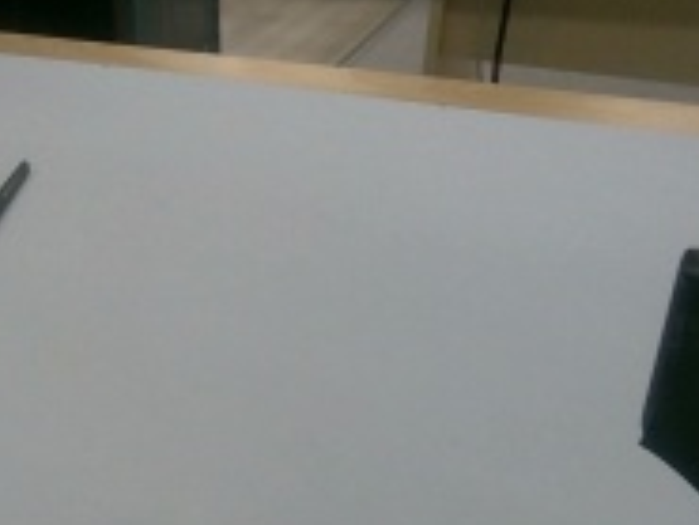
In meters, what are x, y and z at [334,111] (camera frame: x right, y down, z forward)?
(-0.010, -0.078, 0.437)

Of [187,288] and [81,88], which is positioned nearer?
[187,288]

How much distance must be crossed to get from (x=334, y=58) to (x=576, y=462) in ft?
8.408

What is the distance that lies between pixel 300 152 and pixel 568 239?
0.127m

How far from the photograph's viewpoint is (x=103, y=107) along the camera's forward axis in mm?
432

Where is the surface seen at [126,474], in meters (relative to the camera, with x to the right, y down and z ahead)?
(-0.059, 0.057, 0.211)

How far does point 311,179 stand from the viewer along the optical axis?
36.7 cm

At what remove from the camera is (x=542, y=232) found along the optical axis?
0.336 meters

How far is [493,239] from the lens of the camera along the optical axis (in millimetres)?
328

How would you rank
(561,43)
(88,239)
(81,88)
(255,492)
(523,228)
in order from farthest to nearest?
(561,43), (81,88), (523,228), (88,239), (255,492)

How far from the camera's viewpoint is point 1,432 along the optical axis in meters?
0.219

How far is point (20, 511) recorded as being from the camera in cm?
19.6

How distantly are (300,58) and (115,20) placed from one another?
1147 millimetres

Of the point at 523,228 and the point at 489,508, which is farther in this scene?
the point at 523,228

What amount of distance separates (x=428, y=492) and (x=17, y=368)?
13.0cm

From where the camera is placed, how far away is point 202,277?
29.5 cm

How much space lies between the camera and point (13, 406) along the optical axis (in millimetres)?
229

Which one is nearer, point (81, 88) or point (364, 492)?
point (364, 492)

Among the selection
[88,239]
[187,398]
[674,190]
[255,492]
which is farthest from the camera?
[674,190]

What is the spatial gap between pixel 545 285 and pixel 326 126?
16.0cm

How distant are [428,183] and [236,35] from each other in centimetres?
268.1

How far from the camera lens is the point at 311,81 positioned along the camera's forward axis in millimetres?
537

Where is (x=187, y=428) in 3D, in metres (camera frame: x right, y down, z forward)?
(-0.046, 0.047, 0.228)
